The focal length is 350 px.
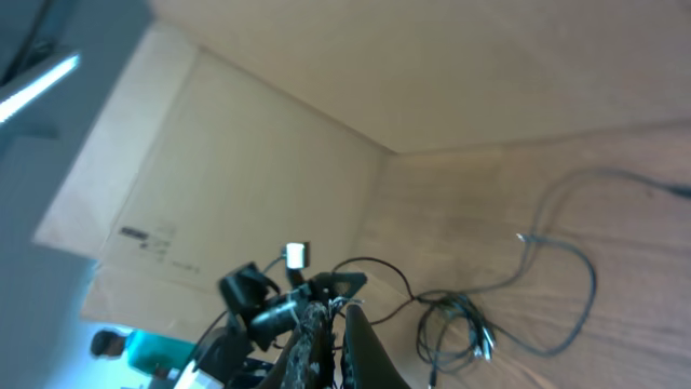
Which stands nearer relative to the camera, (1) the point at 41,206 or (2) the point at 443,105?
(2) the point at 443,105

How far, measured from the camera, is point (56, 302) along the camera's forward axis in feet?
9.987

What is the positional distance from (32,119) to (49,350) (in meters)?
2.003

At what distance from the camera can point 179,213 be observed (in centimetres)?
99.9

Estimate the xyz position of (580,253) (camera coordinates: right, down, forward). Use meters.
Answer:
(0.341, 0.087, 0.498)

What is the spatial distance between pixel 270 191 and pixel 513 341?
2.517ft

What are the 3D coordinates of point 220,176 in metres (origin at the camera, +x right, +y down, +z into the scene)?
(-0.358, -0.047, 1.030)

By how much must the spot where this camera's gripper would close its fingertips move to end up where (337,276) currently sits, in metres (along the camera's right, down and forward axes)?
(-0.008, 0.095, 0.450)

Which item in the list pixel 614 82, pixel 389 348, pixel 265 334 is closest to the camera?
pixel 614 82

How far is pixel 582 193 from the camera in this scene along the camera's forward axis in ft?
1.737

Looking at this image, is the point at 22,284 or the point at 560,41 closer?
the point at 560,41

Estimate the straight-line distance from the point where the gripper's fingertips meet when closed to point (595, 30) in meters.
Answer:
0.427

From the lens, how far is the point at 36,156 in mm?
2953

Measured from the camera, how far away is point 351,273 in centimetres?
54.9

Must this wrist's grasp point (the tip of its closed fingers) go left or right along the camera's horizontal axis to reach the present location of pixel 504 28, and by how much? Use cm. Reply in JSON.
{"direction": "right", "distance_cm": 19.2}

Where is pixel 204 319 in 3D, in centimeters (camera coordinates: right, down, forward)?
(-40.8, 37.5, 103.3)

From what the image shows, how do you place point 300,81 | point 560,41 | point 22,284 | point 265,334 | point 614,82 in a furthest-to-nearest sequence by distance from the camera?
point 22,284 → point 300,81 → point 265,334 → point 614,82 → point 560,41

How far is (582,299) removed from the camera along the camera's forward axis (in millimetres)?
470

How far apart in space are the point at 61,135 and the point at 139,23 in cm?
121.4

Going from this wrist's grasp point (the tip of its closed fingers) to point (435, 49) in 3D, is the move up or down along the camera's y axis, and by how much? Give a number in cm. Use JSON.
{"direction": "up", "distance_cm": 24.2}

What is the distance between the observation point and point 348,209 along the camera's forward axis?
1173 millimetres

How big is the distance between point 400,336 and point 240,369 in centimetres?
38.3

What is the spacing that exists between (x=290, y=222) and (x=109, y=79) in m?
2.968

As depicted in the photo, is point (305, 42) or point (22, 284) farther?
point (22, 284)

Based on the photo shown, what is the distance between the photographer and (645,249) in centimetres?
43.0

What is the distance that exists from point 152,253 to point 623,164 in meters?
1.074

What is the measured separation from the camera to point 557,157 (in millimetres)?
593
